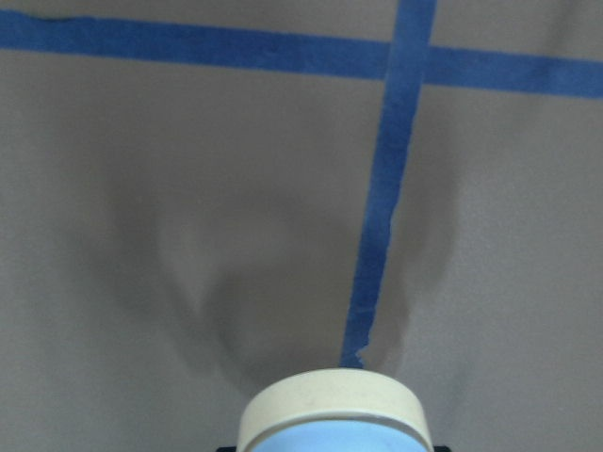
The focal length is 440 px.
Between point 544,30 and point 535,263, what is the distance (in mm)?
74

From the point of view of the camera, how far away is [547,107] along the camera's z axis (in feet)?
0.41

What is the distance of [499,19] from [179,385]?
0.553 feet

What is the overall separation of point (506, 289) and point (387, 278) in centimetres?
4.2

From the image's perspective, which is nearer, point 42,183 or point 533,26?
point 533,26

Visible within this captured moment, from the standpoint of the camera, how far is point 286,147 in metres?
0.13

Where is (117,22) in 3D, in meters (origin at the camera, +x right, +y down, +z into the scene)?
(-0.049, -0.055, 0.116)

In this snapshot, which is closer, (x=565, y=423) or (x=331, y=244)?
(x=331, y=244)

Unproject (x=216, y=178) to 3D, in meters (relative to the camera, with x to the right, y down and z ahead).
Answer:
(-0.027, -0.015, 0.136)

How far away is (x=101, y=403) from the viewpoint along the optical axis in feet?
0.60

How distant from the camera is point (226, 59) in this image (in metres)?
0.12

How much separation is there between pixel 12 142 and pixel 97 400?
11.1 centimetres

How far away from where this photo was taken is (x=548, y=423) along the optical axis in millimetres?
185

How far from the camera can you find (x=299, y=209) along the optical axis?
0.14 m

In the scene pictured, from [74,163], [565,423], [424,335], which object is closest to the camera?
[74,163]

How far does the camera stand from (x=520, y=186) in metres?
0.14

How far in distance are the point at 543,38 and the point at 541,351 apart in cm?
11.3

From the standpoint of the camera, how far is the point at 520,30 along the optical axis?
0.377ft

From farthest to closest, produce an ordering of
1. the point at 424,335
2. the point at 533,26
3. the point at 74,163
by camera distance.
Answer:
the point at 424,335, the point at 74,163, the point at 533,26

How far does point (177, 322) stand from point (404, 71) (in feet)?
0.38

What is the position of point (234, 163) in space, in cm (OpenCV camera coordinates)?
(-2.1, -2.0, 13.4)

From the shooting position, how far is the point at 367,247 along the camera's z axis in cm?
14.6

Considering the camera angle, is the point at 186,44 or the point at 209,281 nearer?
the point at 186,44
